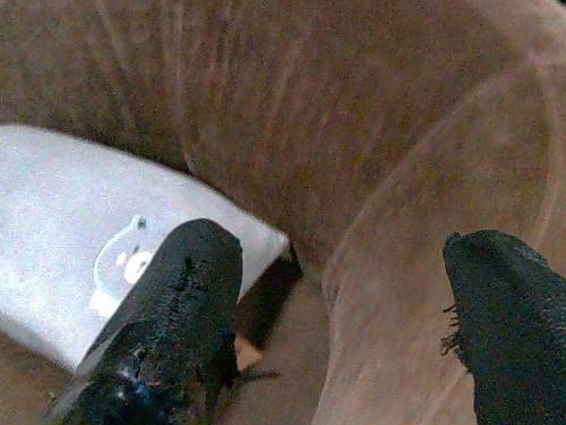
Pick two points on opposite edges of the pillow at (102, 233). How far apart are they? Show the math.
Real span ≈ 22.2 cm
Endpoints: (56, 362), (130, 156)
Span in pixels = √((130 - 56)² + (362 - 156)²) = 219 px
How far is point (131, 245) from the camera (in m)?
0.403
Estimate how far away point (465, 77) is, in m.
0.383
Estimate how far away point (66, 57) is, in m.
0.620
